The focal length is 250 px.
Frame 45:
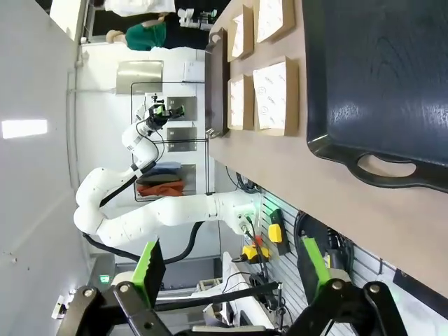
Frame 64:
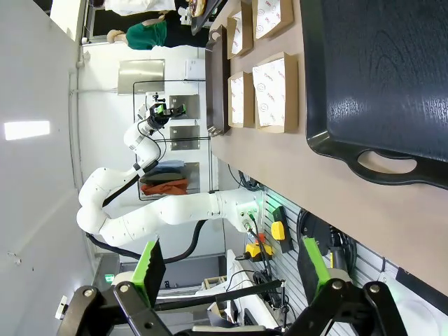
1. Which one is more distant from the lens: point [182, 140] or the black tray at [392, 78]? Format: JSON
{"estimate": "point [182, 140]"}
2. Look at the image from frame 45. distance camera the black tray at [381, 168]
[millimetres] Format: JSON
{"estimate_mm": 257}
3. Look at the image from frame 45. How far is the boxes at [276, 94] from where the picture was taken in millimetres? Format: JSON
{"estimate_mm": 474}
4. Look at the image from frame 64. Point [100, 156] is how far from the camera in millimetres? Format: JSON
{"estimate_mm": 3976}
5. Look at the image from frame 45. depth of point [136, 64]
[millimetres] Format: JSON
{"estimate_mm": 3870}
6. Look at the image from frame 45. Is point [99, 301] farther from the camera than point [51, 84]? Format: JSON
{"estimate": false}
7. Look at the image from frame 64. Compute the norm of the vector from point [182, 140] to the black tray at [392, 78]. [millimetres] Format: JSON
{"estimate_mm": 4108}
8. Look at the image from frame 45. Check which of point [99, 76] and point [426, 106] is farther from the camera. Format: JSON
{"estimate": "point [99, 76]"}
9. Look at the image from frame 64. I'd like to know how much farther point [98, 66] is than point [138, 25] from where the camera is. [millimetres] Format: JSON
{"estimate_mm": 1336}
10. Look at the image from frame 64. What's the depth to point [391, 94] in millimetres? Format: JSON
{"estimate_mm": 226}
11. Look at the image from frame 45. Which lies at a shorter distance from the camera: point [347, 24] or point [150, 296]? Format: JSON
{"estimate": "point [150, 296]"}
